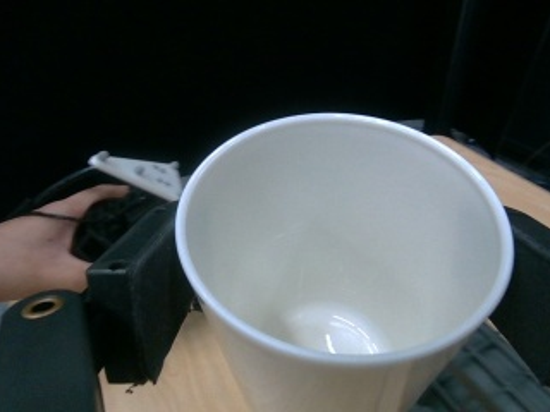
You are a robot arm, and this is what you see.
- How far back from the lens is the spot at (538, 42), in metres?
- Around 1.071 metres.
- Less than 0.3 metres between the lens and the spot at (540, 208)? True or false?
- false
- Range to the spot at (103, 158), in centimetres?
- The depth is 28.1 centimetres.
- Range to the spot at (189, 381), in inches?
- 12.4 inches, roughly.
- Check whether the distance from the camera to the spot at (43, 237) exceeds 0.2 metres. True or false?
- true
